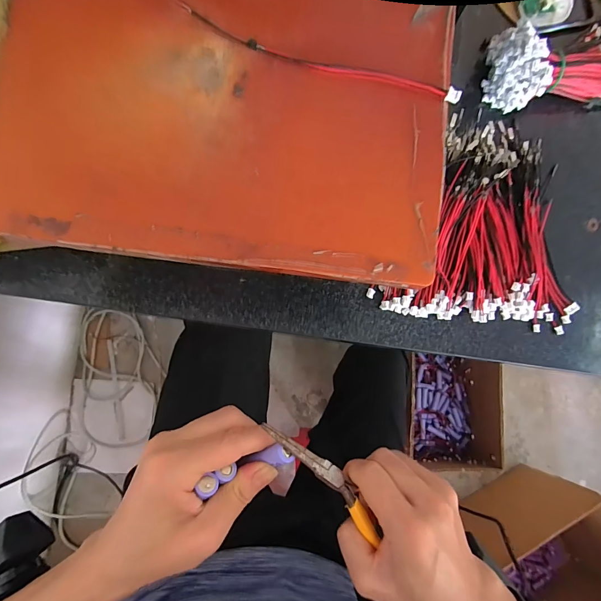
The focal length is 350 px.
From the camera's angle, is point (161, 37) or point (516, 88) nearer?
point (161, 37)

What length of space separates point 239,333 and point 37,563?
0.256 meters

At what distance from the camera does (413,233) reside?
18.3cm

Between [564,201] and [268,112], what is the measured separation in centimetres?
30.1

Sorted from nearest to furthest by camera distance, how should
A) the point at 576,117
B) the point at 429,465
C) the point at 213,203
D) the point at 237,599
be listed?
1. the point at 213,203
2. the point at 237,599
3. the point at 576,117
4. the point at 429,465

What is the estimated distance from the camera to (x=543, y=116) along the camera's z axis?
13.53 inches

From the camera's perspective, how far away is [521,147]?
13.08 inches

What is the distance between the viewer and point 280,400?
101.7 centimetres

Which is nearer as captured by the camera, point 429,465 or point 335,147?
point 335,147

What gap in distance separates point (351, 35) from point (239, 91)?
68mm

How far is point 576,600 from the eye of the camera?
0.935 metres

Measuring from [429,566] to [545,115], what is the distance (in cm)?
40.0

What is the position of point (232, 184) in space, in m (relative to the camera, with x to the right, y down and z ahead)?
(-0.032, -0.055, 0.182)

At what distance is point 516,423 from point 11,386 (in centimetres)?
137.9

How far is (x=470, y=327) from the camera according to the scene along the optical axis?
0.984ft

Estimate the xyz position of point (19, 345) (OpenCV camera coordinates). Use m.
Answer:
(-0.602, 0.103, 0.789)

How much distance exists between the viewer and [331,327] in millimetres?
292

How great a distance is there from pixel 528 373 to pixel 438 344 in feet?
3.416

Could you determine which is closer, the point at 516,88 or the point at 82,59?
the point at 82,59

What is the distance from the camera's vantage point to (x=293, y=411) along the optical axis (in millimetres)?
1015

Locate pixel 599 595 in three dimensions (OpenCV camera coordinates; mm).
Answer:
(871, 858, 877)

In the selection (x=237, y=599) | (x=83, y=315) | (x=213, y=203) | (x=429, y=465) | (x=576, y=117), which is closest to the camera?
(x=213, y=203)

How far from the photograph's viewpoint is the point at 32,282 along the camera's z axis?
0.287 metres
